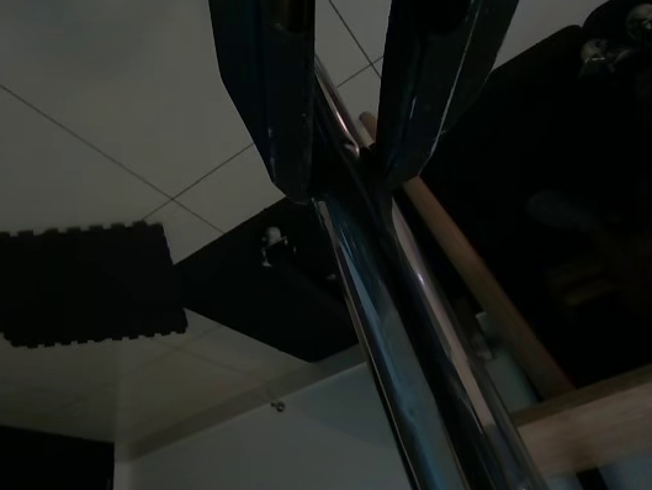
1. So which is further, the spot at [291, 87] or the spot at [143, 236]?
the spot at [143, 236]
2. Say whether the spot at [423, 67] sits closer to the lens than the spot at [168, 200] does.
yes
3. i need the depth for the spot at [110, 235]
105.9cm
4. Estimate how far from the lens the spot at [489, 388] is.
8.9cm
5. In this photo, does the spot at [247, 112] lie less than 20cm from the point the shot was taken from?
yes
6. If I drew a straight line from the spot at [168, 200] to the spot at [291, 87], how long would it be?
101.3cm
